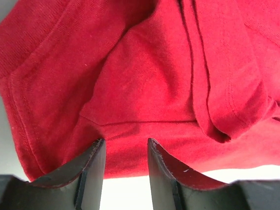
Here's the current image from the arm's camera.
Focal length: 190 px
Which side would I find the red t-shirt at 161,88 on relative to my fingers, left or right?
Answer:
right
